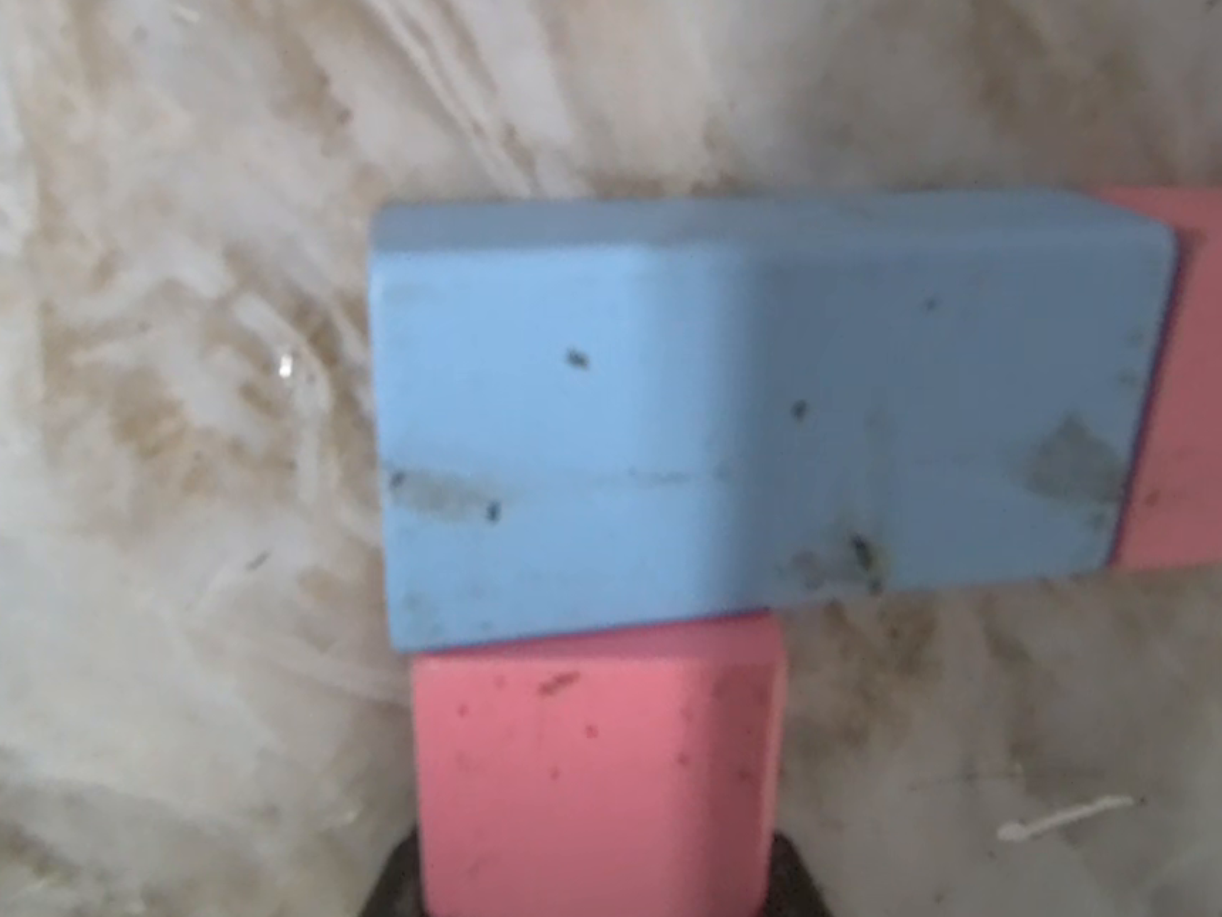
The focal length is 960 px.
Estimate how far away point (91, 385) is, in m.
0.075
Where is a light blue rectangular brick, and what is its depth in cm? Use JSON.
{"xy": [715, 403], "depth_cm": 7.0}
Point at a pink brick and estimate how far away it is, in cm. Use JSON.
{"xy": [591, 747], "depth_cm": 7.5}
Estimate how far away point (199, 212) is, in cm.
7.2
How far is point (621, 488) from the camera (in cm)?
7.0
